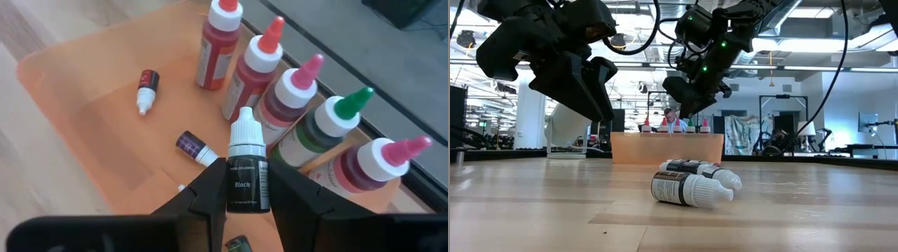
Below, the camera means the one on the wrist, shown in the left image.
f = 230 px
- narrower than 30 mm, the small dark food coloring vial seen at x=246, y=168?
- Yes.
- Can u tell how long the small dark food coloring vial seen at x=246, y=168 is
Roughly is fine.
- About 48 mm.
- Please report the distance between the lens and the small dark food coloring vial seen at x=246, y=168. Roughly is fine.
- About 95 mm.
